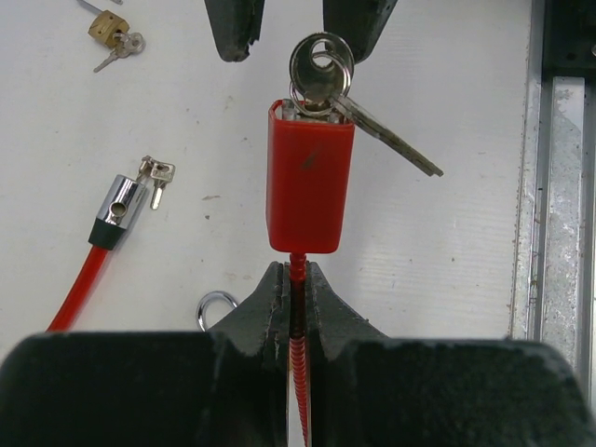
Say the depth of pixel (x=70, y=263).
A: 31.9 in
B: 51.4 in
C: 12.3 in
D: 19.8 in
C: 12.3 in
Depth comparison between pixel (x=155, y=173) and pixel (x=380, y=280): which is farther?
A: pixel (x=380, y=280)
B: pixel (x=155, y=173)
B: pixel (x=155, y=173)
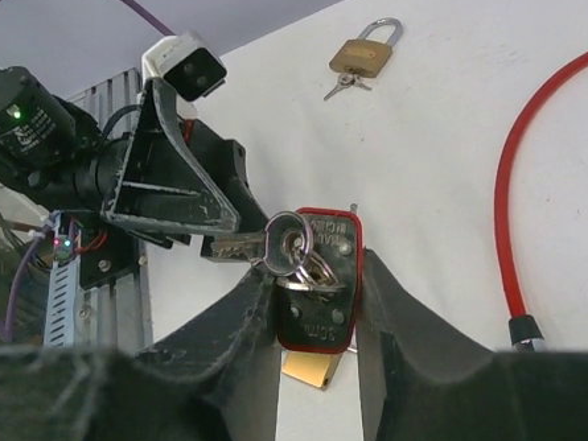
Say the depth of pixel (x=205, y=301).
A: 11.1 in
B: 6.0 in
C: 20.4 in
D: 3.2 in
C: 20.4 in
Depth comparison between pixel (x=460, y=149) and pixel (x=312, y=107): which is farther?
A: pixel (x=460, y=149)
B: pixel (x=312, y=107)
B: pixel (x=312, y=107)
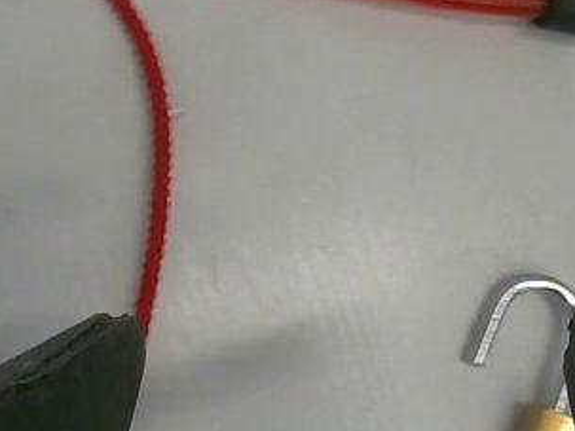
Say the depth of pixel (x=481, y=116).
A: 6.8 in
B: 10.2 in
B: 10.2 in
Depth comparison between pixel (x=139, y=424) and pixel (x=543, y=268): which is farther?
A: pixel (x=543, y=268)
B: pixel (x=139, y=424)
A: pixel (x=543, y=268)
